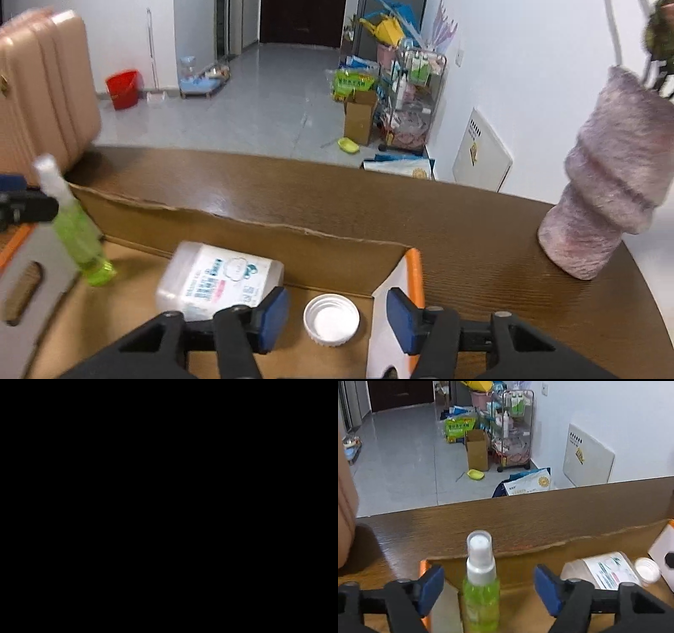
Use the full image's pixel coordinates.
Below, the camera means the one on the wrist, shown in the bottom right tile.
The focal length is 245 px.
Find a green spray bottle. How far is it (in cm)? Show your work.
Location: (481, 598)
Edge pixels: (463, 583), (499, 583)
Span in the image = 499 - 463 = 36 px
Physical span: about 3.0 cm
Depth = focal length * physical span / span in the image = 245 * 3.0 / 36 = 20.4 cm
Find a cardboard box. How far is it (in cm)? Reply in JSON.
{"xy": [557, 549], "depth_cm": 25.3}
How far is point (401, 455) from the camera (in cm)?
234.7
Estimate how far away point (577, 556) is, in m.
0.264
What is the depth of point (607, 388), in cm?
92.8
